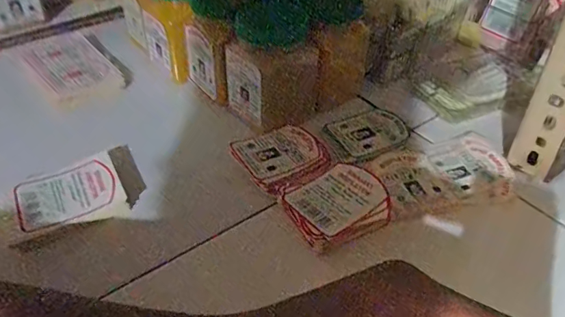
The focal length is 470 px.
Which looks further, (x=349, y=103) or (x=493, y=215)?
(x=349, y=103)

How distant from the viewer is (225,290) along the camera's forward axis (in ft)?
1.207

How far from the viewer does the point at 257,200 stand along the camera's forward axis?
0.372m

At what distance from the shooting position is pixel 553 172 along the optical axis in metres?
0.409

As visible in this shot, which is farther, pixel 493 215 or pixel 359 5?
pixel 359 5

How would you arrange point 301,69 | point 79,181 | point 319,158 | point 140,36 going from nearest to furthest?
point 79,181
point 319,158
point 301,69
point 140,36

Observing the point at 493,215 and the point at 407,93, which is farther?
the point at 407,93

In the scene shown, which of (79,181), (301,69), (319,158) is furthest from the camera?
(301,69)

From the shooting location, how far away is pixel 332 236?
32.9 centimetres

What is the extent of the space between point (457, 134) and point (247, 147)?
0.654 ft

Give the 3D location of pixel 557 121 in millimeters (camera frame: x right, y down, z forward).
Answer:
(212, -28, 362)

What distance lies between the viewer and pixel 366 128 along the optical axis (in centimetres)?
44.4

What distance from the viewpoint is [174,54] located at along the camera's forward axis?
0.471 meters

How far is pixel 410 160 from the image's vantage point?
1.360 ft

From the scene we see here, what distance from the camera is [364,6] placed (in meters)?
0.490

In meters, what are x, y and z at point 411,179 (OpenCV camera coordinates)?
(0.109, 0.018, 0.397)

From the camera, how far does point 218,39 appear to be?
0.417 meters

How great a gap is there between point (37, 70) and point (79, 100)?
5.2 centimetres

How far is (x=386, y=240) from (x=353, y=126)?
0.142 meters

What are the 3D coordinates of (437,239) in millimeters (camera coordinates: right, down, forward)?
(114, 60, 347)

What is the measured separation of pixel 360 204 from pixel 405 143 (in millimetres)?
110

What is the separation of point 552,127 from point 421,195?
0.372 ft

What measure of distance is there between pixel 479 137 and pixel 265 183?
8.33 inches
